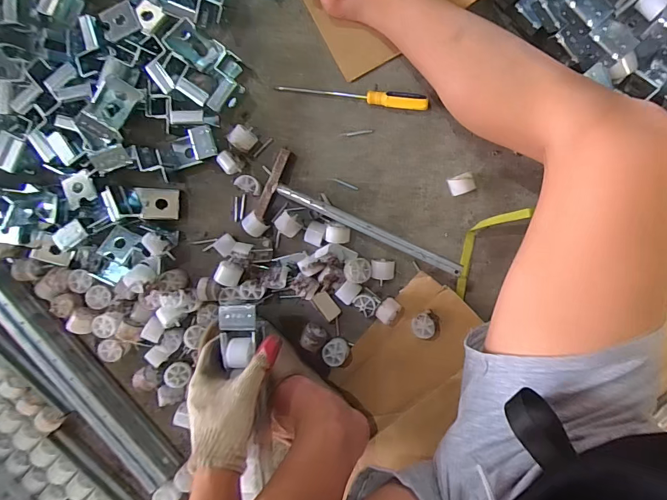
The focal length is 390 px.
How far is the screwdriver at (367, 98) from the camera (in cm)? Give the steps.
Edge pixels: (275, 87), (430, 105)
Real span across the line of sight ≈ 22.3 cm
Apparent span = sqrt((430 - 275)^2 + (105 - 87)^2) = 156 px
Distance from the camera = focal length * real span / apparent span = 390 * 22.3 / 156 = 55.8 cm
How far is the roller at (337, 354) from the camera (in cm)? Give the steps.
Edge pixels: (336, 337), (336, 368)
Real span across the line of sight ≈ 4.5 cm
Apparent span = 368 - 337 = 31 px
Distance from the camera = focal length * real span / apparent span = 390 * 4.5 / 31 = 56.6 cm
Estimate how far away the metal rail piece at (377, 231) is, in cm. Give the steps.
Edge pixels: (277, 188), (460, 272)
Real span across the line of sight ≈ 27.2 cm
Apparent span = sqrt((460 - 277)^2 + (272 - 188)^2) = 201 px
Distance from the camera = focal length * real span / apparent span = 390 * 27.2 / 201 = 52.8 cm
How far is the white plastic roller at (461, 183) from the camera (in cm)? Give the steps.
Edge pixels: (449, 189), (474, 180)
Real span across the line of sight ≈ 3.9 cm
Apparent span = sqrt((474 - 449)^2 + (189 - 180)^2) = 27 px
Distance from the camera = focal length * real span / apparent span = 390 * 3.9 / 27 = 56.3 cm
